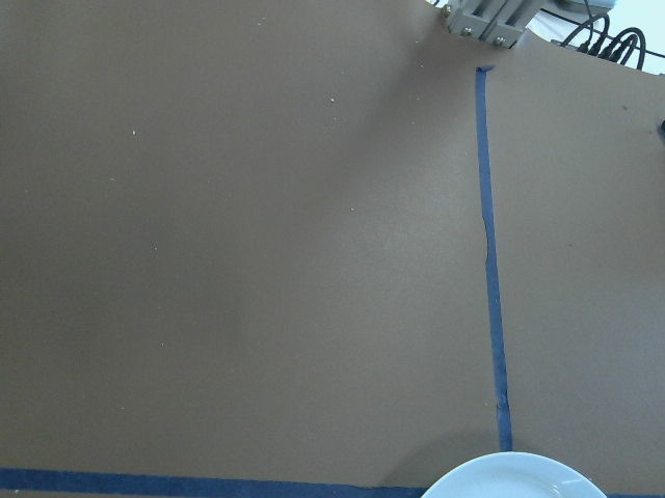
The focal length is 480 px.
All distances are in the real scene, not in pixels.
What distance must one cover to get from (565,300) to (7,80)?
0.420m

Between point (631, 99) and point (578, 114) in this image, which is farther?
point (631, 99)

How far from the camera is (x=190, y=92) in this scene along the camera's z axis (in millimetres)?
343

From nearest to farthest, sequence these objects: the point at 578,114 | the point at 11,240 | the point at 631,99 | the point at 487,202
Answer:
the point at 11,240 → the point at 487,202 → the point at 578,114 → the point at 631,99

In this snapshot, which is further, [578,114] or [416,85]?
[578,114]

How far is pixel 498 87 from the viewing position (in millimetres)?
430

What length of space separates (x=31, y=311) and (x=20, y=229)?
0.050m

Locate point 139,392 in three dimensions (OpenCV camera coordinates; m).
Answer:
(-0.107, 0.078, 0.268)

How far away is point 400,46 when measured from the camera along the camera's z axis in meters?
0.414

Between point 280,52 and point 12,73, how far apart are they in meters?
0.183

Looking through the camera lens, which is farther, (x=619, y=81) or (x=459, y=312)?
(x=619, y=81)

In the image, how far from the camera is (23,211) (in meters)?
0.285

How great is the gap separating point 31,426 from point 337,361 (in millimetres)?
170

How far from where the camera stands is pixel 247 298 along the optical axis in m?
0.303

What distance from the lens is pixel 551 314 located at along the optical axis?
1.188 feet

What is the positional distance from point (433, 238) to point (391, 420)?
13.4 centimetres

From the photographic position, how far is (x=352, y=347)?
31.1 cm

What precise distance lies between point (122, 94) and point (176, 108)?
3.6 cm

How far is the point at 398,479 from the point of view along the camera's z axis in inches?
11.41

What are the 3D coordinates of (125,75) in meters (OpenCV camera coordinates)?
(-0.144, -0.122, 0.334)

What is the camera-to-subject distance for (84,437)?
254 mm

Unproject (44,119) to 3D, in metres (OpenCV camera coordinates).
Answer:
(-0.184, -0.084, 0.307)

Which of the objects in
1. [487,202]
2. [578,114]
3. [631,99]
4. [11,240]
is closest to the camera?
[11,240]
